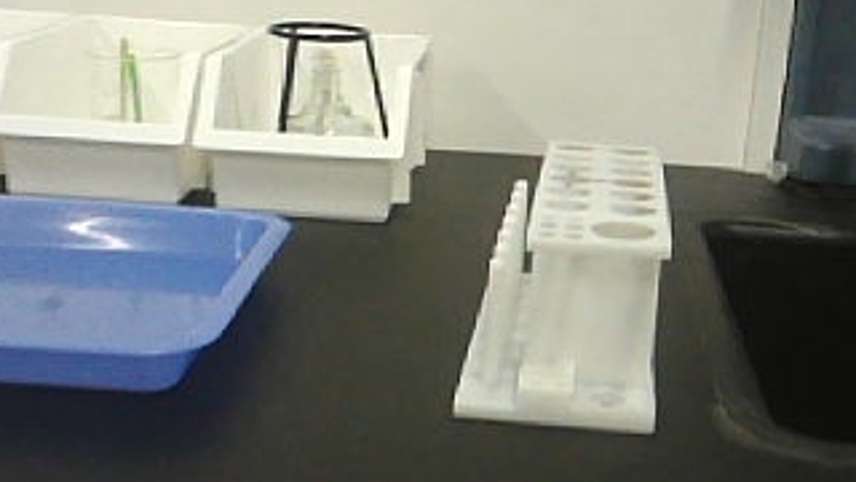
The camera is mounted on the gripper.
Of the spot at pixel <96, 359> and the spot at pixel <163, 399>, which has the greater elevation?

spot at pixel <96, 359>

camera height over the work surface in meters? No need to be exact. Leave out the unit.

0.28

